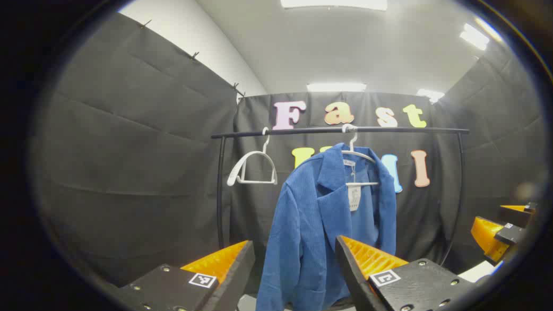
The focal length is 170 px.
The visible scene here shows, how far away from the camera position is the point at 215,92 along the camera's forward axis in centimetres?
138.7

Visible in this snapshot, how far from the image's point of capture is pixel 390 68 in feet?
6.754

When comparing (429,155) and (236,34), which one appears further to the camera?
(236,34)

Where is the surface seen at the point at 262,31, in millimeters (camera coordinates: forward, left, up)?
(1913, 257, 2124)

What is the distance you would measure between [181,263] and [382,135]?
1816 mm

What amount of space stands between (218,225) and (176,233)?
0.488 metres

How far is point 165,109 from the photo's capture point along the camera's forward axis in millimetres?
897

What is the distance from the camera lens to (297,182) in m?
0.397

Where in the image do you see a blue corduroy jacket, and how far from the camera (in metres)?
[315, 227], 0.384 metres

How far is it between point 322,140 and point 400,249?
4.027ft

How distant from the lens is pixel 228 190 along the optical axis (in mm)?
1309

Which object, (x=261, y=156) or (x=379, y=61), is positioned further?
(x=379, y=61)

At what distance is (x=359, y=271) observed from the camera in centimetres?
7.6

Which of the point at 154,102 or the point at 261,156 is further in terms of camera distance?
the point at 261,156

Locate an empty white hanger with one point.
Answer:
(252, 169)

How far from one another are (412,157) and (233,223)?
152.8 cm

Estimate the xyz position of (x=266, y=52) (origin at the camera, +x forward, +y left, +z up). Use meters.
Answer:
(2.400, 0.201, 1.994)

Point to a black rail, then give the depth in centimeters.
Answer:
(336, 130), 52.8 centimeters

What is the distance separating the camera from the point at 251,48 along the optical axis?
7.581ft

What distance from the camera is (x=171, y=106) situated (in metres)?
0.942
